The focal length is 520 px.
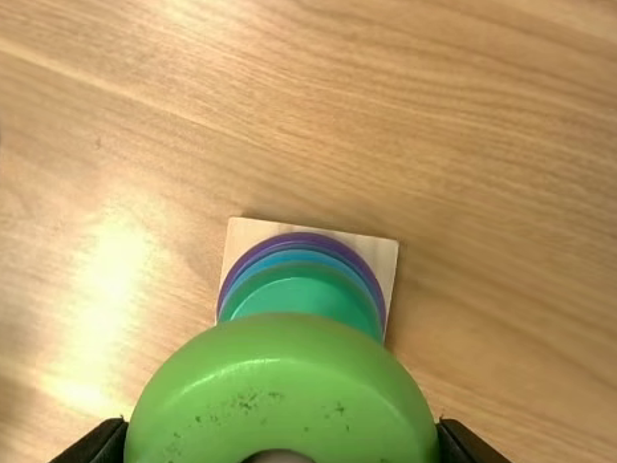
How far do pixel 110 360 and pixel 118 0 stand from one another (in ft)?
0.620

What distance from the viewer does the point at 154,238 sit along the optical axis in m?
0.269

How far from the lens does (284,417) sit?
3.04 inches

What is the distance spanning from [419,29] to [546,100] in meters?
0.072

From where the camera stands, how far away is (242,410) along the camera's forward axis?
0.077 metres

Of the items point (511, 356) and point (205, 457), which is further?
point (511, 356)

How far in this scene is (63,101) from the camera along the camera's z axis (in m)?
0.267

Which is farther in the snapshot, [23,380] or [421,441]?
[23,380]

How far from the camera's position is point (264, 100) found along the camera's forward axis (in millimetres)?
266

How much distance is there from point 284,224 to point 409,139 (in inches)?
3.05

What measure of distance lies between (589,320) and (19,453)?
0.317m

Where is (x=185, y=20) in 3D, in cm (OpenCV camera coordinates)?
(-6.3, -10.8, 26.5)

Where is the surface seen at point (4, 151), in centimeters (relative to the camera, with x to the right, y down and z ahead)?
(-16.2, -4.3, 26.7)

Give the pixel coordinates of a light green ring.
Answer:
[284, 397]

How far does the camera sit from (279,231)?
0.248 metres

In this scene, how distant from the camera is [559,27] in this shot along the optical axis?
0.265 meters

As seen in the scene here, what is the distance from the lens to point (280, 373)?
7.6 centimetres

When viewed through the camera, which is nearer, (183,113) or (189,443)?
(189,443)
